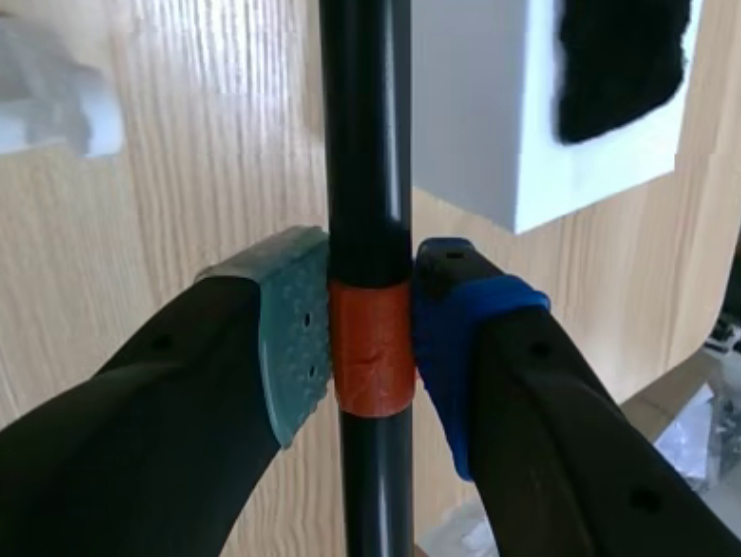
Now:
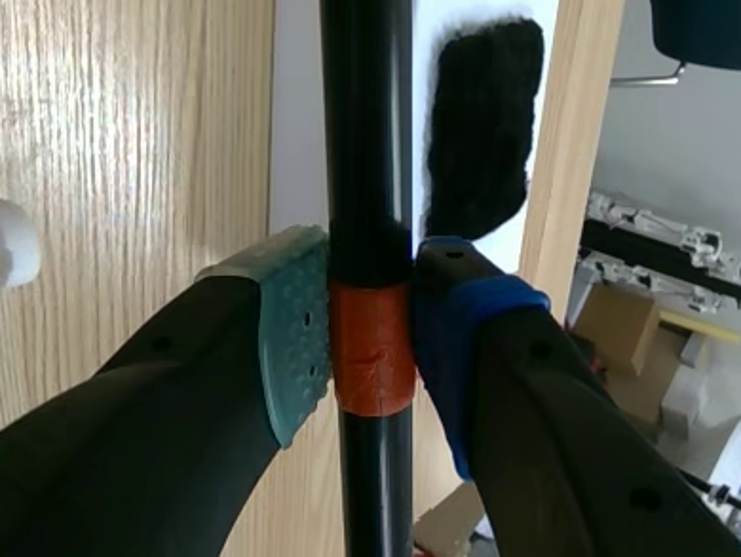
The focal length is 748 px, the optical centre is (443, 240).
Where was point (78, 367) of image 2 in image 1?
[198, 256]
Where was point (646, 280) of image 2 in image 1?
out of view
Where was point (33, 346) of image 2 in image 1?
[151, 232]
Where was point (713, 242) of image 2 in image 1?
out of view
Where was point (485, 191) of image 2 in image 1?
[629, 68]
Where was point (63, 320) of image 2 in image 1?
[180, 207]
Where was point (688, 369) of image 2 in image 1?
out of view
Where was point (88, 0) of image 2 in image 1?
out of view
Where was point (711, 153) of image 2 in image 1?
out of view
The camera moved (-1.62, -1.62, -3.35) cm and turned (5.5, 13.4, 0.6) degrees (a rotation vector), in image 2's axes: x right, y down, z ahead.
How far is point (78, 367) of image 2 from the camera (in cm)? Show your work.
Match in image 1: (198, 256)
Lens distortion: small
Without the rotation = (198, 256) rotated by (-5.5, -13.4, -0.6) degrees = (-18, 338)
Shift in x = -18 - 78 = -96 px
Pixels from centre = -18 - 443 = -461 px
Depth = (focal length * move right - pixels from centre * move ahead) / shift = (748 * (-1.62) - (-461) * (-3.35)) / (-96) = (-1211.76 - 1544.35) / (-96) = -2756.11 / (-96) = 28.7 cm
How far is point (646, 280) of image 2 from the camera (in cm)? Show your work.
Match in image 1: out of view, so can't triangulate
Depth ≈ 202.5 cm
